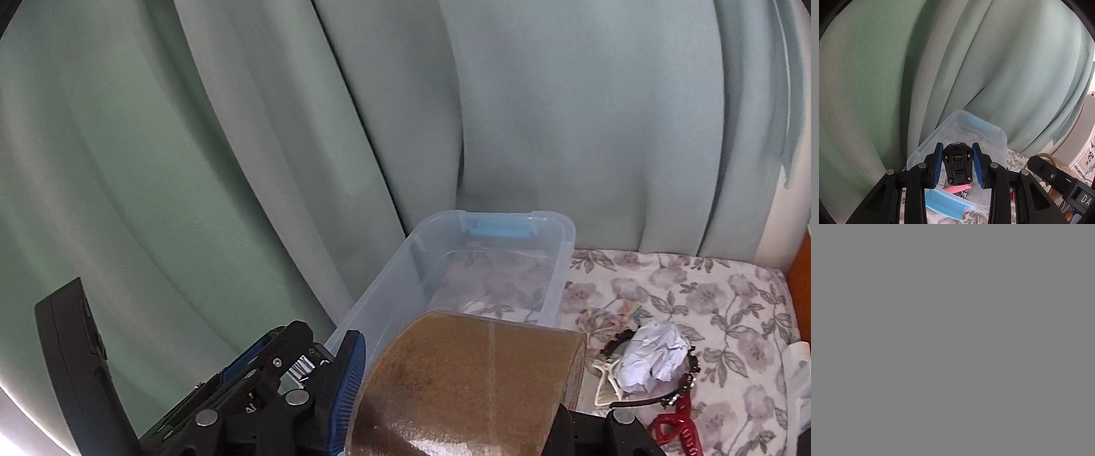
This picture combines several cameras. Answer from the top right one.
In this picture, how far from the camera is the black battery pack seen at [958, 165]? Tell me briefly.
The distance between the lens and the black battery pack seen at [958, 165] is 4.5 inches.

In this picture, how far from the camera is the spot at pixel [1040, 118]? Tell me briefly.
The distance between the lens and the spot at pixel [1040, 118] is 13.9 inches.

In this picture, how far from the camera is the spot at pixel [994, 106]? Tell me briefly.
The distance between the lens and the spot at pixel [994, 106] is 16.0 inches.

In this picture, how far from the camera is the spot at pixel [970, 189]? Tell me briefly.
The distance between the lens and the spot at pixel [970, 189] is 12.2 inches.

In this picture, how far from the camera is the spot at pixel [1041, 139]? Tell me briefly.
The distance between the lens and the spot at pixel [1041, 139] is 15.9 inches.

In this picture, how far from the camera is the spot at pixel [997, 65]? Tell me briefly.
The distance between the lens and the spot at pixel [997, 65] is 13.1 inches.

